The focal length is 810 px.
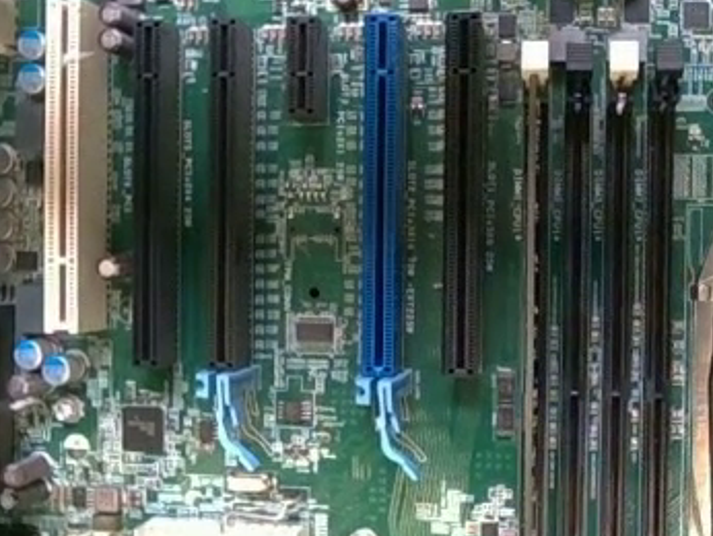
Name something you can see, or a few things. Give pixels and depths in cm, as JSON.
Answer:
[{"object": "motherboard", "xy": [322, 238], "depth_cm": 21.6}]

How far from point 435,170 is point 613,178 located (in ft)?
0.15

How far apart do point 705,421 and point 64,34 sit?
0.618 ft

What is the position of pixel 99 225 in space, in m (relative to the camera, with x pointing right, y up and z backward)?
(-0.067, 0.011, -0.224)

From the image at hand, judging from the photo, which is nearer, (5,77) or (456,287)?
(456,287)

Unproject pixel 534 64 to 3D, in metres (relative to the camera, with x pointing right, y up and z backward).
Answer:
(0.041, 0.047, -0.184)

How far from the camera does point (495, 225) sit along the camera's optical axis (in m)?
0.20

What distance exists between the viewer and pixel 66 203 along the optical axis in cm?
21.7

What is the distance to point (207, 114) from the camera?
0.22 metres

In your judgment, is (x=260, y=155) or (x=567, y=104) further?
(x=260, y=155)

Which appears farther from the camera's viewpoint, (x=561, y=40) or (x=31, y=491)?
(x=31, y=491)

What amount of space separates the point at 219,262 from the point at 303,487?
0.207ft

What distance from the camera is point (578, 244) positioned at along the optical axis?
197 mm

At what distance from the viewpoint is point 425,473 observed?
0.21 meters

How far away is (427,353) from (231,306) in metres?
0.05

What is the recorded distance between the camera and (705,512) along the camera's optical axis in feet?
0.63

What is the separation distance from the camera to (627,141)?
19.3 cm

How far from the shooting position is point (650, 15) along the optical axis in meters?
0.20
